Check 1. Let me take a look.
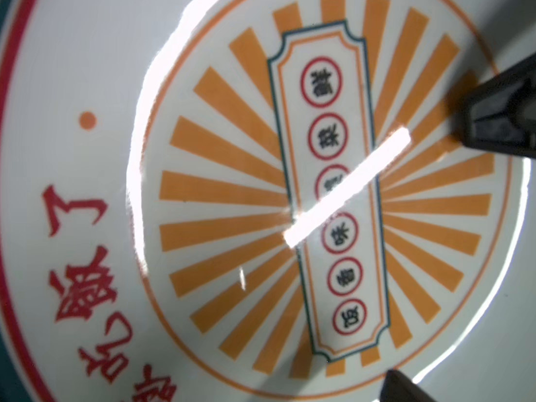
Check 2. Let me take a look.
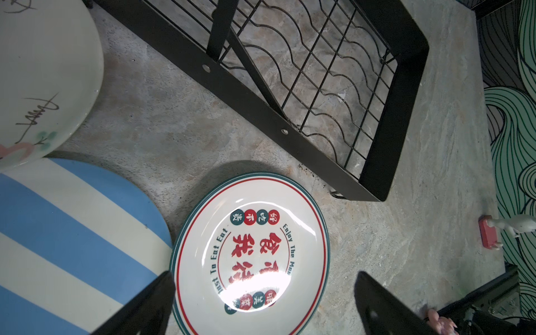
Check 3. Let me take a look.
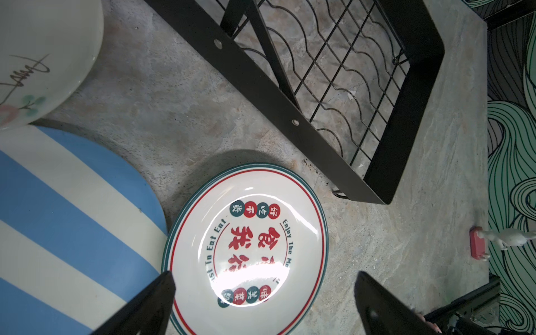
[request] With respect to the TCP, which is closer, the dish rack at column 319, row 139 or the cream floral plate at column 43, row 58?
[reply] dish rack
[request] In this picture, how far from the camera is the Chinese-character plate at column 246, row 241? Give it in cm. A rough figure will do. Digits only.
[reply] 23
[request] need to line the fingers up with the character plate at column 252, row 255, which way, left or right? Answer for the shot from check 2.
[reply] left
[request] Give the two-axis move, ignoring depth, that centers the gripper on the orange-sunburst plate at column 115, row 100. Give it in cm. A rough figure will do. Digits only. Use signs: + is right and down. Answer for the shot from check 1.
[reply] (-3, -7)
